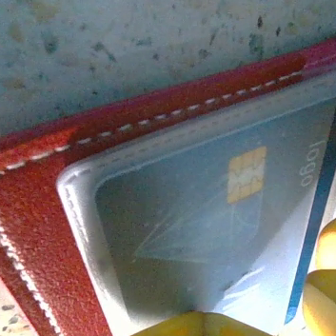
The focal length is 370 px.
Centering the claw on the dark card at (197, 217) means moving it 0.1 cm left and 3.7 cm up.
